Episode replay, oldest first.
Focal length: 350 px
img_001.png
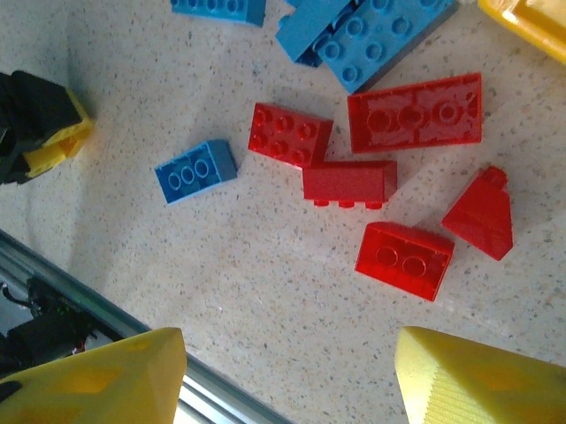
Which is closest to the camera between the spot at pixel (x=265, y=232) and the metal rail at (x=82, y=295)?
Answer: the spot at pixel (x=265, y=232)
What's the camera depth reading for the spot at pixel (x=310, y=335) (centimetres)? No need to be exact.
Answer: 27 centimeters
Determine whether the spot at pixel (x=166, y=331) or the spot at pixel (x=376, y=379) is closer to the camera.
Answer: the spot at pixel (x=166, y=331)
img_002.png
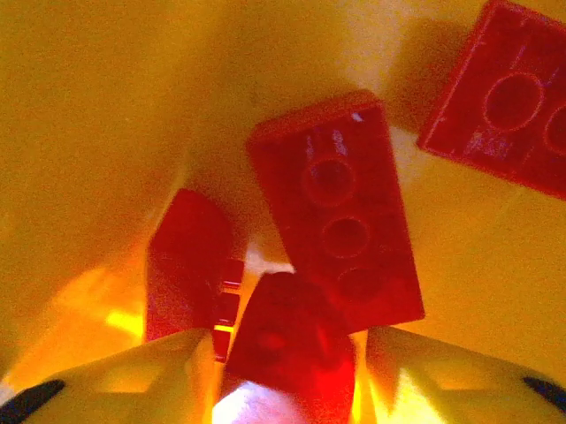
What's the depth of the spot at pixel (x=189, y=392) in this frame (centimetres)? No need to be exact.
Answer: 8 centimeters
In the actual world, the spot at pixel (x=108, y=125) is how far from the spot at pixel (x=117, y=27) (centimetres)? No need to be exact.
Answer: 3 centimeters
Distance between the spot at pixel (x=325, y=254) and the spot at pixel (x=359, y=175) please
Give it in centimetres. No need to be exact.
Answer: 2 centimeters
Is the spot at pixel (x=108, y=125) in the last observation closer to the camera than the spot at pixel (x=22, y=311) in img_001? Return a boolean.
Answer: true
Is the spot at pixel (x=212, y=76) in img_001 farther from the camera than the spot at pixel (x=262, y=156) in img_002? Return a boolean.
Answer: true
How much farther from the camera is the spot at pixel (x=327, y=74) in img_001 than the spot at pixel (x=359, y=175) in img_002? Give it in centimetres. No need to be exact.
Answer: 13 centimeters
